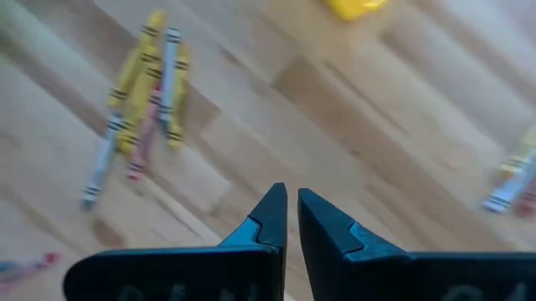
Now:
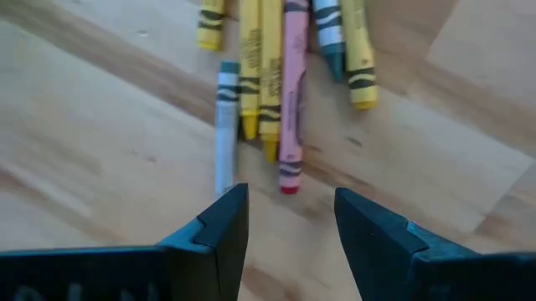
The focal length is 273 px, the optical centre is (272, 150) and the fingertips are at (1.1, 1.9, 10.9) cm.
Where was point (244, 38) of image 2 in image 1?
[130, 106]
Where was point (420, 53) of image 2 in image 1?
[198, 132]
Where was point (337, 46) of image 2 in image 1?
[166, 121]
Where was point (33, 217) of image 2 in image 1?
out of view
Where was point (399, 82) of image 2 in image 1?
[190, 142]
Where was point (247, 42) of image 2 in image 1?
[131, 108]
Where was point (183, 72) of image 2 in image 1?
[96, 110]
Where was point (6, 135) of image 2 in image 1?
out of view
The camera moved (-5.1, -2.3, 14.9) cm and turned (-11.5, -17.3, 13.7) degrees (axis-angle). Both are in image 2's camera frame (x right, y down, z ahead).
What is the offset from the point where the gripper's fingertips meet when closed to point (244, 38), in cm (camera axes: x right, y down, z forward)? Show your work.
In image 1: (130, 106)
Lens distortion: small
With the camera's turn undone = (130, 106) rotated by (11.5, 17.3, -13.7) degrees = (207, 79)
Parallax in y = 79 - 38 = 41 px
Pixels from centre = 79 - 150 = -71 px
Depth = (focal length × move down - pixels from centre × move ahead) / parallax = (273 × (-2.3) - (-71) × 14.9) / 41 = (-627.9 - (-1057.9)) / 41 = 430 / 41 = 10.5 cm
Right of the camera = (x - centre x) × depth / focal length = (244 - 272) × 10.5 / 273 = -1.1 cm
Down from the camera = (y - centre y) × depth / focal length = (38 - 150) × 10.5 / 273 = -4.3 cm
From the fingertips = (right, down, depth) - fingertips = (-1.1, -4.3, 10.5) - (1.1, 1.9, 10.9) = (-2.2, -6.2, -0.4) cm
Is that point where the fingertips would close? no
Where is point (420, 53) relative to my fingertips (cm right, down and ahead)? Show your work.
In image 1: (198, 132)
Lens distortion: small
With the camera's turn undone = (198, 132) rotated by (11.5, 17.3, -13.7) degrees = (272, 86)
Parallax in x = 272 - 420 = -148 px
Pixels from centre = 272 - 272 = 0 px
Depth = (focal length × move right - pixels from centre × move ahead) / parallax = (273 × (-5.1) - 0 × 14.9) / (-148) = (-1392.3 - 0) / (-148) = -1392.3 / (-148) = 9.4 cm
Right of the camera = (x - centre x) × depth / focal length = (420 - 272) × 9.4 / 273 = 5.1 cm
Down from the camera = (y - centre y) × depth / focal length = (53 - 150) × 9.4 / 273 = -3.3 cm
From the fingertips = (right, down, depth) - fingertips = (5.1, -3.3, 9.4) - (1.1, 1.9, 10.9) = (4.0, -5.2, -1.5) cm
Is that point where the fingertips would close? no
